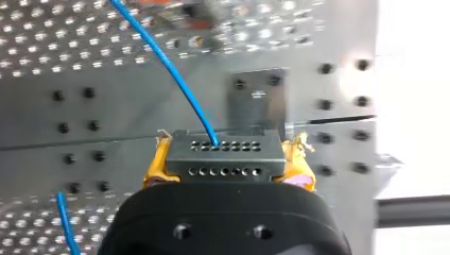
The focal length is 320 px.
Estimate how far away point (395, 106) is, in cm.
30.0
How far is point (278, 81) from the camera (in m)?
0.273
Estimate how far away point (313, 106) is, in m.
0.280
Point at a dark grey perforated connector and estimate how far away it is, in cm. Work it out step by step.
Location: (223, 152)
Opposite edges: (168, 154), (282, 154)
Size in the image = 282 - 168 = 114 px
Actual size ≈ 4.2 cm
Depth = focal length × actual size / size in the image = 320 × 4.2 / 114 = 11.8 cm
